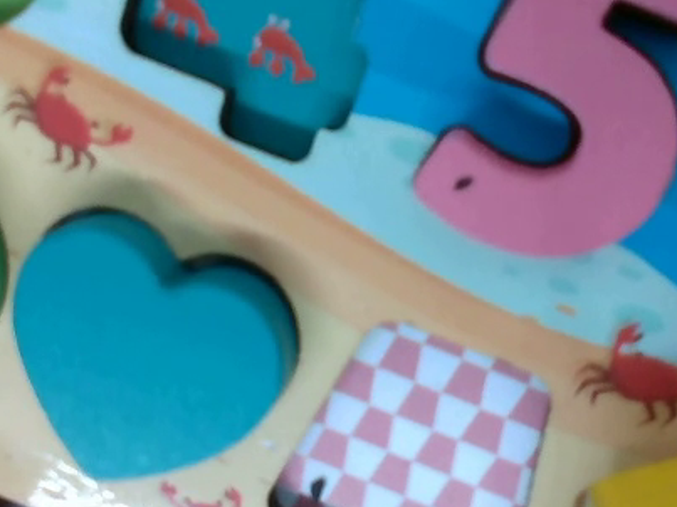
please estimate depth for the surface at [640, 178]
Report lengths in millimetres.
Answer: 90 mm.
Camera-to-surface at [225, 324] range (millimetres)?
Answer: 98 mm.
How far off is the surface at [640, 178] from the surface at [486, 224] (millimetres)?
Answer: 14 mm.
Estimate the distance between the camera and the surface at [225, 403]. Report lengths in millimetres.
Answer: 101 mm.
